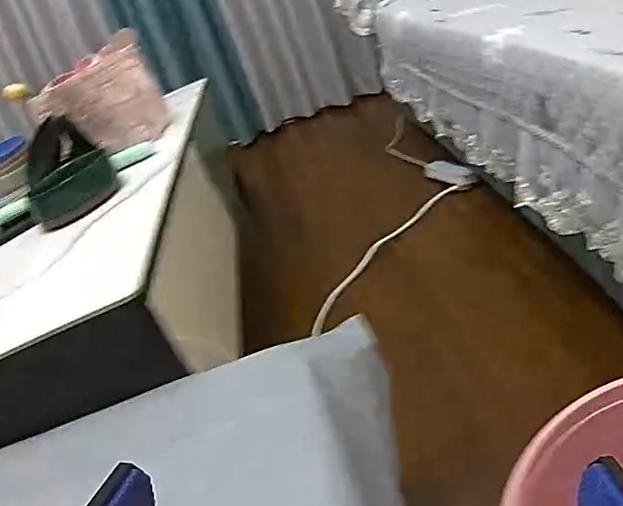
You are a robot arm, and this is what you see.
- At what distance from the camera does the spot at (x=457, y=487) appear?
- 25.0 inches
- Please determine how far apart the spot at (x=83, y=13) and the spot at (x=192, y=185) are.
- 62.7 inches
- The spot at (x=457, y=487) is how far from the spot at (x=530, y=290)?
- 15.9 inches
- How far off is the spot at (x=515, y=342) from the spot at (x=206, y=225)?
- 19.8 inches
